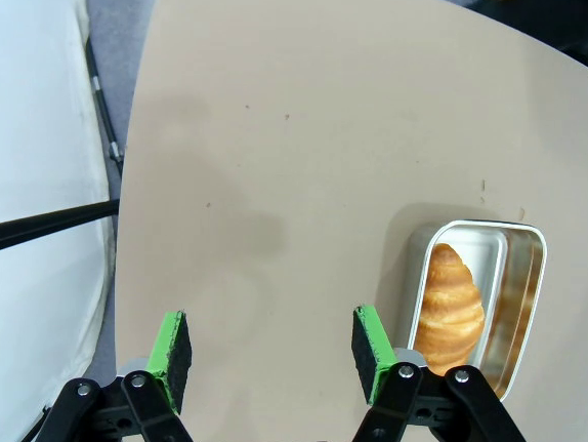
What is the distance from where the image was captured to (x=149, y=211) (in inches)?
11.77

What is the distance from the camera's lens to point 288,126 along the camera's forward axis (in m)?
0.300

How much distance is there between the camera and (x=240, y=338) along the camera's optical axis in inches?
12.58

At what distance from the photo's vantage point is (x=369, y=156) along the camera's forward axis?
1.012 feet

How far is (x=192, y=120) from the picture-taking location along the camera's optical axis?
11.53 inches

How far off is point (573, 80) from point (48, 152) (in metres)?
1.233

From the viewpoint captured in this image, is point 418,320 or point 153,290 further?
point 153,290

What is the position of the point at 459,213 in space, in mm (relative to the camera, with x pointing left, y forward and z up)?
(-153, 322, 7)

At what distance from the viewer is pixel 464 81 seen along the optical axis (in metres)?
0.307

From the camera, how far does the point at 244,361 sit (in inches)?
12.70

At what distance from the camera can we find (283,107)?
298 millimetres

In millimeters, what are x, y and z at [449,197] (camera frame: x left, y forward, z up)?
(-141, 319, 22)

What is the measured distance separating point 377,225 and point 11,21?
44.71 inches

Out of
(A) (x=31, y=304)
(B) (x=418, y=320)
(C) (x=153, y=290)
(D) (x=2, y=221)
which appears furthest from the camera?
(A) (x=31, y=304)

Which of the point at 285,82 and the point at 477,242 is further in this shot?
the point at 477,242

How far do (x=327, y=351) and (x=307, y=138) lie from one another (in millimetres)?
190

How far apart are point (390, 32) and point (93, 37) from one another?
4.524 ft

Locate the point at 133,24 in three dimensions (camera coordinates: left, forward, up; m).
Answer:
(0.617, 1.213, 0.768)

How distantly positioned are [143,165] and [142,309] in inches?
5.01

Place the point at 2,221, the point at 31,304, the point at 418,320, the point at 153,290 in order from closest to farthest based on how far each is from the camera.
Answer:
the point at 418,320 → the point at 153,290 → the point at 2,221 → the point at 31,304

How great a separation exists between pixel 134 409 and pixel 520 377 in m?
0.434

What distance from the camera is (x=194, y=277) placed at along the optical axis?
0.309 metres
